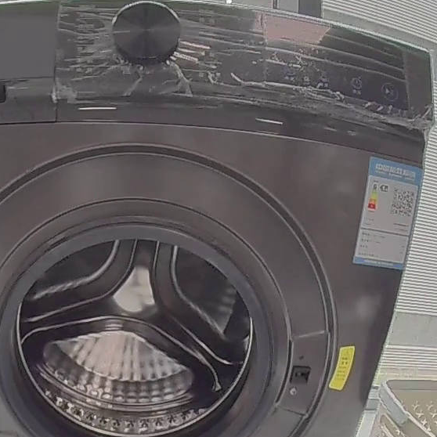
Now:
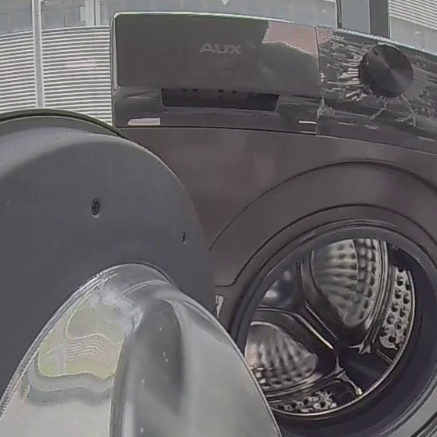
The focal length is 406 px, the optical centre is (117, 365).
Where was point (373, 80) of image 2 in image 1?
[124, 47]
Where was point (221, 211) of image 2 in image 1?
out of view
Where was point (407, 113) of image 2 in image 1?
[177, 82]
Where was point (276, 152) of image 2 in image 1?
[12, 147]
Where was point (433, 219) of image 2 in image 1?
[235, 213]
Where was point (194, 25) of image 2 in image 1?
out of view
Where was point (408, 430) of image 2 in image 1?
out of view
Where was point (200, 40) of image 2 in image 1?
out of view
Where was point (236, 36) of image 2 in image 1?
out of view
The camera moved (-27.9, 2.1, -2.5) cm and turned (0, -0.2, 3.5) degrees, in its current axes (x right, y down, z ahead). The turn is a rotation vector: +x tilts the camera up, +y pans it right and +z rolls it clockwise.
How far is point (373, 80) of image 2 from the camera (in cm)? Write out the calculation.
Match in image 1: (124, 47)
Lens distortion: too large to triangulate
Estimated depth ≈ 32.4 cm
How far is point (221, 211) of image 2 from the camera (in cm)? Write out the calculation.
Match in image 1: out of view, so can't triangulate
Estimated depth ≈ 41.3 cm
